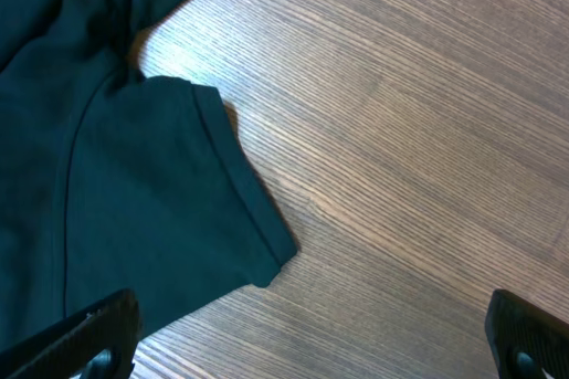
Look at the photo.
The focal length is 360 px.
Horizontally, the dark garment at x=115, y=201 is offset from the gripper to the left.
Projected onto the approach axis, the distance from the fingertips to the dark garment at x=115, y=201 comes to 115 millimetres.
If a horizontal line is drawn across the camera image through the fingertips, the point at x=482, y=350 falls below it.
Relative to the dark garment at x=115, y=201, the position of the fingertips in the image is lower.
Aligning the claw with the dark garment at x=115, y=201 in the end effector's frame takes 119 millimetres left and 33 millimetres down.
